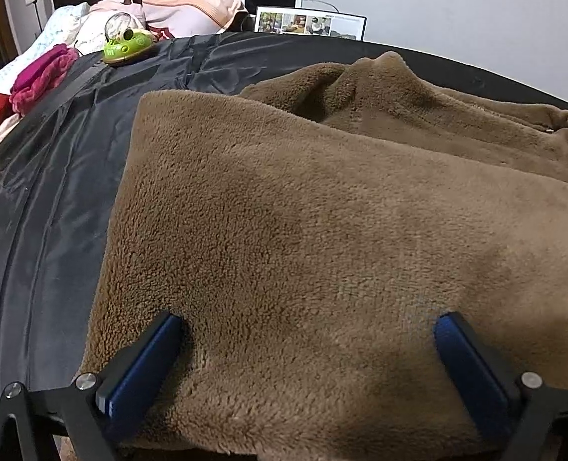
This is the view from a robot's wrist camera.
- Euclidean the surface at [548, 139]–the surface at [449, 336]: 22 cm
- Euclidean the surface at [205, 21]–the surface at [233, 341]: 96 cm
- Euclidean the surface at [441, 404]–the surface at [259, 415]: 6 cm
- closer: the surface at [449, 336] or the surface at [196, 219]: the surface at [449, 336]
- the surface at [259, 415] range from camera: 8 cm
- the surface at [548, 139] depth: 18 cm
